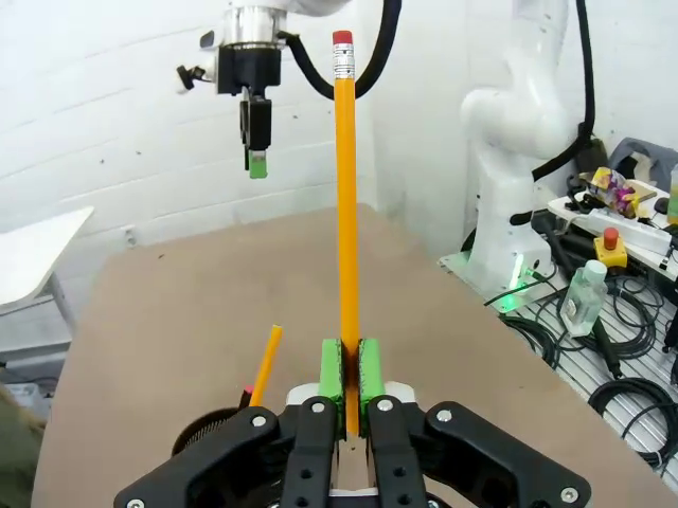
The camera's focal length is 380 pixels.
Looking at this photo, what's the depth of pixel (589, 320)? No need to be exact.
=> 57 cm
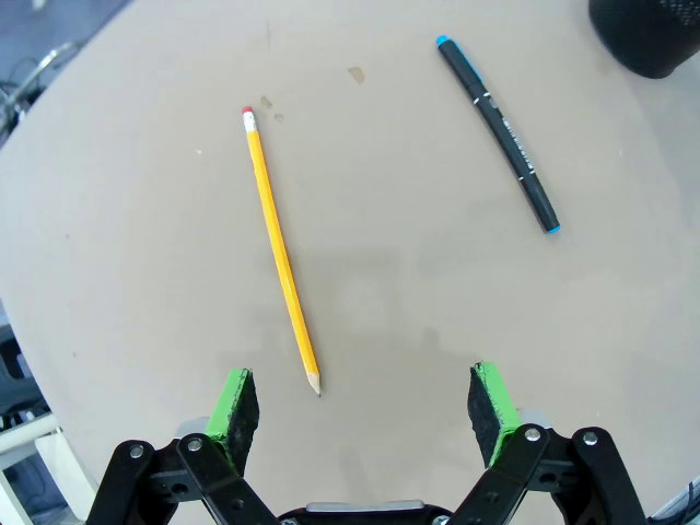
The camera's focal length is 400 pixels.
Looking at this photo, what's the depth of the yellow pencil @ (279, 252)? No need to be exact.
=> 23 cm
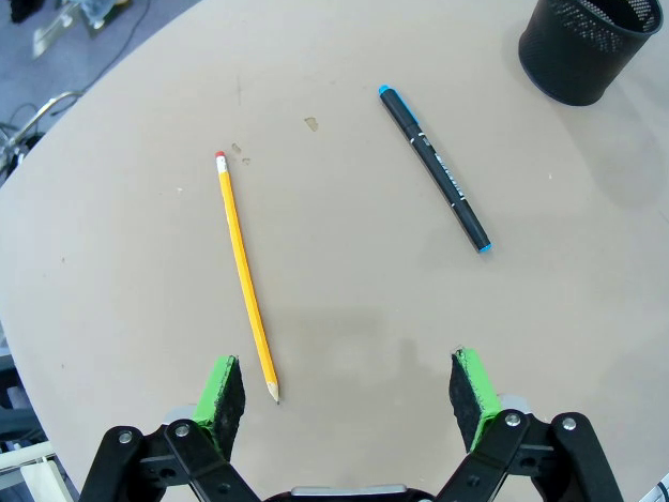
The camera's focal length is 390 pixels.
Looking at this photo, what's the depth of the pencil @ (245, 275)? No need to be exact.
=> 26 cm
